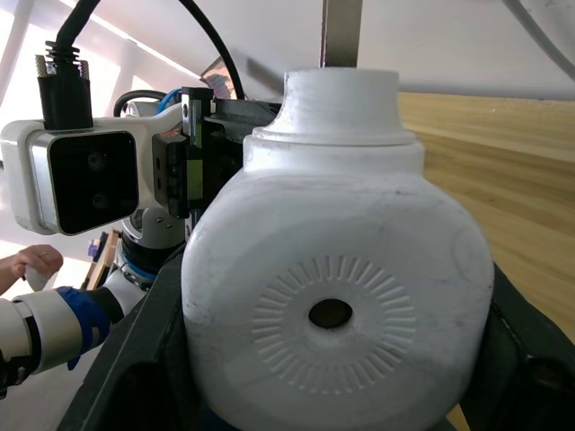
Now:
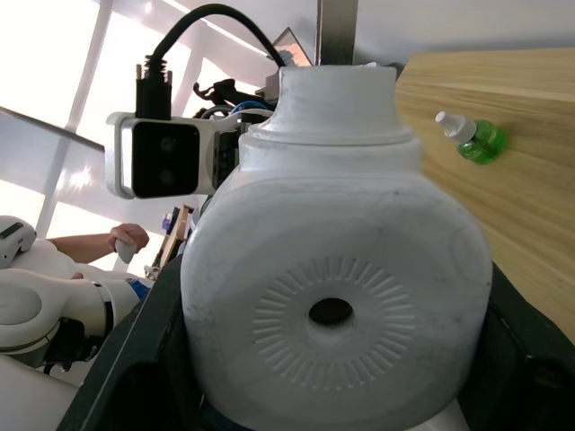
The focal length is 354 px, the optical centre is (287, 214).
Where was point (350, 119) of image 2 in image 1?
moved
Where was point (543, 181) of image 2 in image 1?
hidden
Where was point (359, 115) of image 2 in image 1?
moved
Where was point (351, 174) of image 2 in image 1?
moved
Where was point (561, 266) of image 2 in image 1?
hidden
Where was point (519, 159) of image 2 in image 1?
hidden
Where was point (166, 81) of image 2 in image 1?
moved
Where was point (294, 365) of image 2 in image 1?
moved
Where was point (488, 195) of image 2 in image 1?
hidden
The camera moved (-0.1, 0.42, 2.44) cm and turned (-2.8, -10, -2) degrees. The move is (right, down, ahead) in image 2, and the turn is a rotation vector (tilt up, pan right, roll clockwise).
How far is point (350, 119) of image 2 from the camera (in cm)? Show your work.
In image 1: it moved, so can't triangulate
Estimated depth ≈ 6.5 cm
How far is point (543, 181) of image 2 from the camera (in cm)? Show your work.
In image 1: hidden, so can't triangulate
Estimated depth ≈ 32.8 cm
